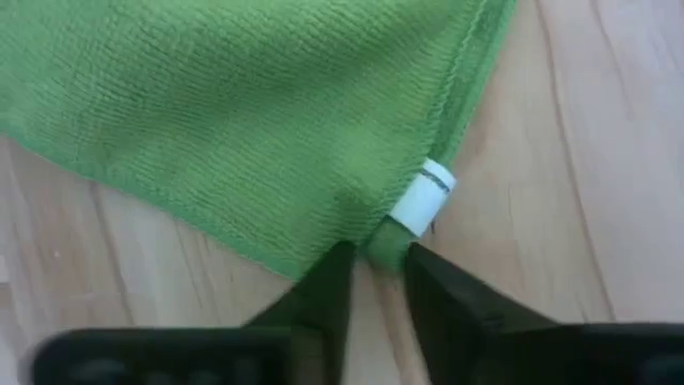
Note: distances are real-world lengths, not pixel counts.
Question: Give an estimate of the distance between pixel x=354, y=56 and pixel x=479, y=33.
Answer: 4.1 cm

Question: Along the viewing direction, how far away is pixel x=310, y=247?
Answer: 10.5 cm

Question: 6.1 cm — is pixel x=354, y=56 closer than that to the camera? (Y/N)
Answer: N

Question: Tell me how far into the scene pixel x=479, y=33 sits, measured from the camera.
Answer: 10.8 cm

